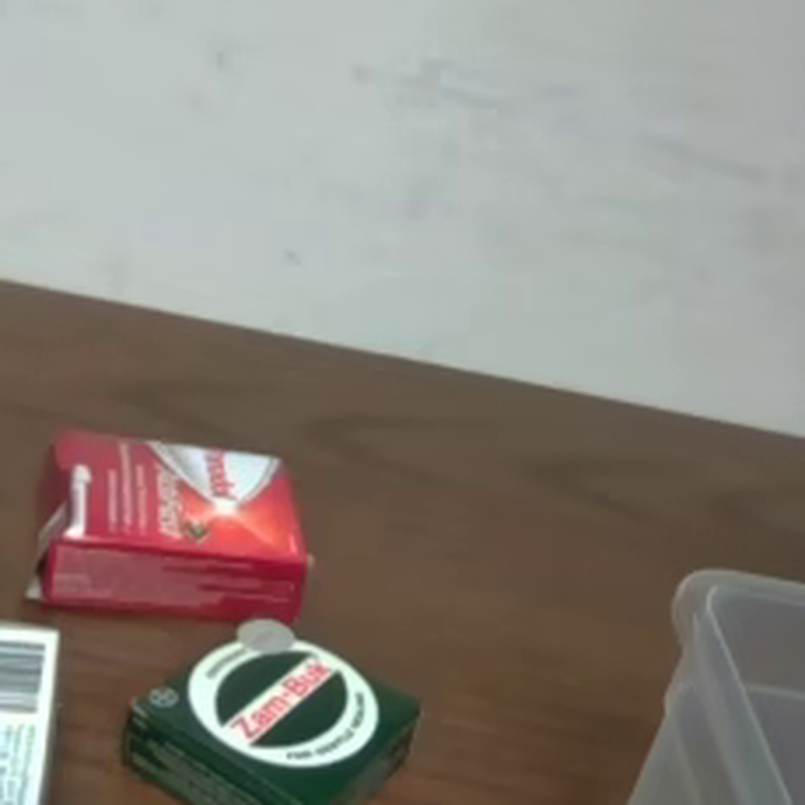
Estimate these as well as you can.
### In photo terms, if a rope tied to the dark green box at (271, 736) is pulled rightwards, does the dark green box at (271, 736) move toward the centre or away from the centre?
toward the centre

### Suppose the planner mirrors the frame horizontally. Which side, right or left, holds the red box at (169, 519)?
right

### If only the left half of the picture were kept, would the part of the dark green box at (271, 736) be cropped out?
no

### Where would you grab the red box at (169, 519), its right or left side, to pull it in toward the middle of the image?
right

